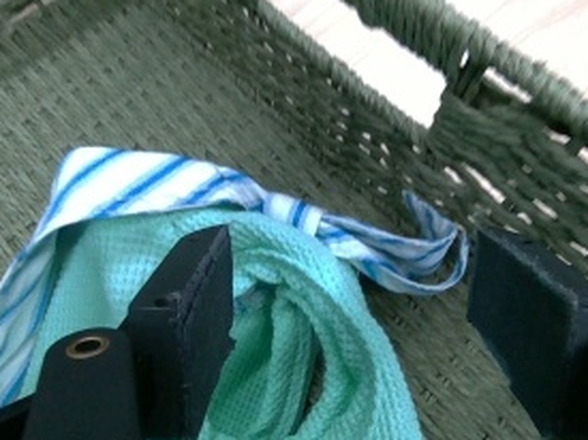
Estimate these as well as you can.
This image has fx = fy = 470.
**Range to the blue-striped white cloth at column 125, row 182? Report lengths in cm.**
14.3 centimetres, roughly.

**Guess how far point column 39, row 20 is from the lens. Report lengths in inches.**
Close to 10.6 inches.

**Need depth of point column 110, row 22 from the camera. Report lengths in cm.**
That's 26.7 centimetres.

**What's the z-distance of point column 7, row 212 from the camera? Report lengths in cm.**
22.1 centimetres from the camera.

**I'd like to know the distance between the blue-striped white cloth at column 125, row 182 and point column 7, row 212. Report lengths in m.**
Around 0.114 metres, point to point.

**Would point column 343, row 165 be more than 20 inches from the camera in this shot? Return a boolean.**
False

